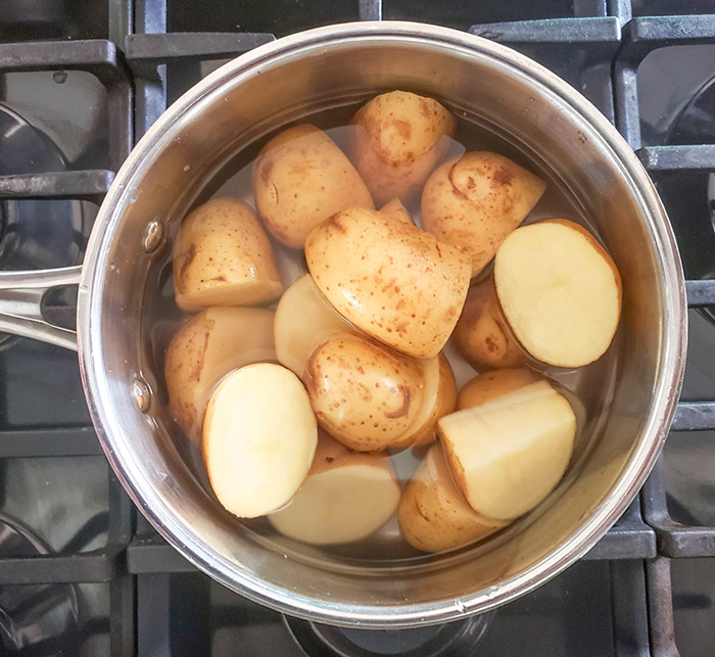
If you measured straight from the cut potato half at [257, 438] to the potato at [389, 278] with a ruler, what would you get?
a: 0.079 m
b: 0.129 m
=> a: 0.079 m
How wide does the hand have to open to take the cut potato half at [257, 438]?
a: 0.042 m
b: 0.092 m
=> a: 0.042 m
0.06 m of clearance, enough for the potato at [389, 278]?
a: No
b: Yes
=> b: Yes
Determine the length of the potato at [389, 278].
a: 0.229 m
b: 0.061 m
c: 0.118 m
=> b: 0.061 m
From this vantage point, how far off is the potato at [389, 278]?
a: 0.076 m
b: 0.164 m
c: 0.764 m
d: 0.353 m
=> d: 0.353 m
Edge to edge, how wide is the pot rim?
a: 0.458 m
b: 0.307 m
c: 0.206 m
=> c: 0.206 m
